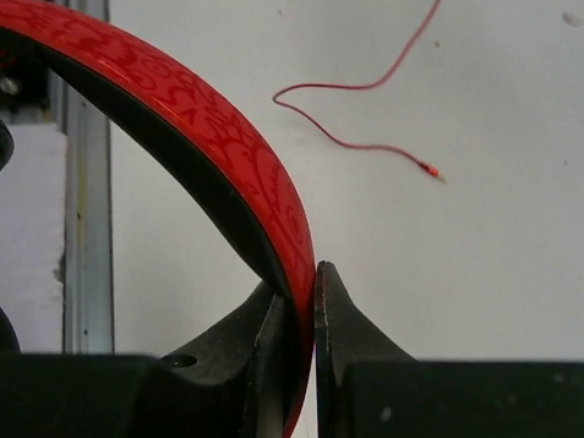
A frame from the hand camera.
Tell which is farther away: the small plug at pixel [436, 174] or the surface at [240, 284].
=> the small plug at pixel [436, 174]
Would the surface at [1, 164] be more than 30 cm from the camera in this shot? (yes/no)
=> no
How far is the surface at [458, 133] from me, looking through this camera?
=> ~58.7 cm
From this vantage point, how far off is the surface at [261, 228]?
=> ~10.9 cm
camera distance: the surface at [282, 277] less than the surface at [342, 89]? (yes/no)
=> yes
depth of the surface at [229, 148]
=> ~10.7 cm
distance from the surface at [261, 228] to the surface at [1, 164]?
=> ~8.6 cm
